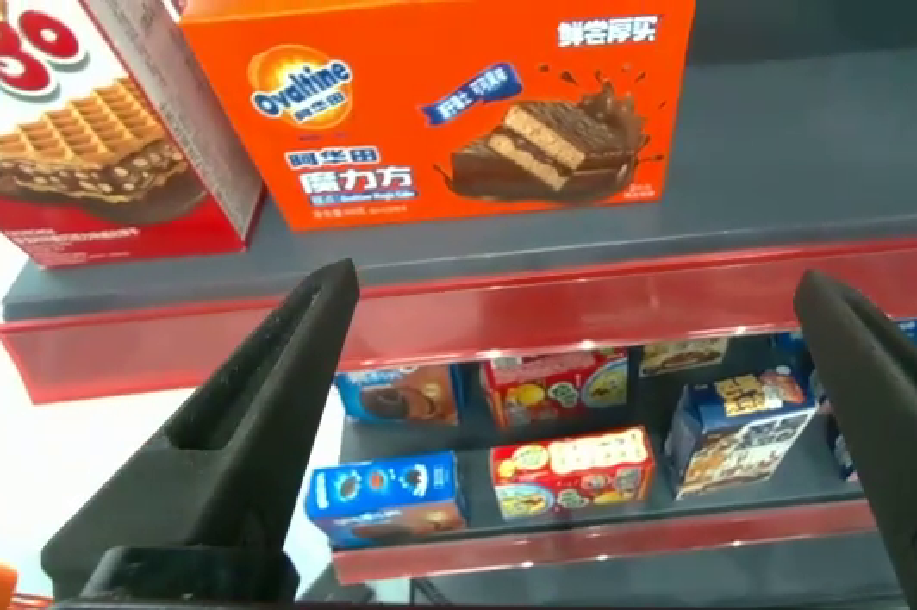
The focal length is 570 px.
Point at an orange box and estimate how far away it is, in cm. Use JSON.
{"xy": [438, 112], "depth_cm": 21.6}
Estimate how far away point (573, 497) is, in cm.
56.5
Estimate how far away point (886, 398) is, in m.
0.09
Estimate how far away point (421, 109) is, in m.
0.21
